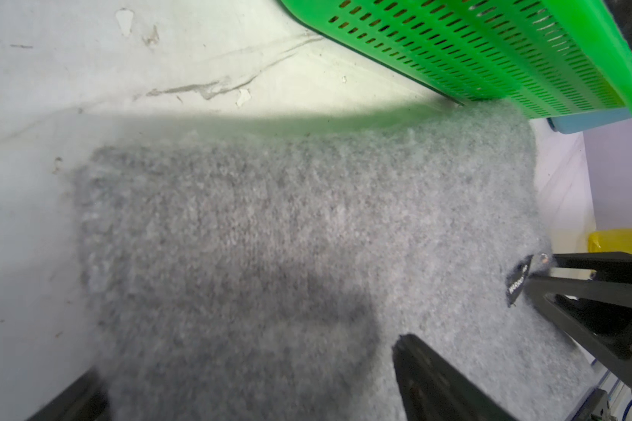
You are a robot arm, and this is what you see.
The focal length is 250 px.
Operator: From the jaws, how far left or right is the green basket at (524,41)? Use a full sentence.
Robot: For the fingers to line up with the green basket, the hand should shift 12.7 cm to the right.
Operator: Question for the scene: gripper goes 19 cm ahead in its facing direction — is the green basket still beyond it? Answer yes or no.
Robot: no
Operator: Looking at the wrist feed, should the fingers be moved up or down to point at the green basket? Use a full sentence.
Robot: In the camera picture, the jaws need to travel toward the green basket by going up.
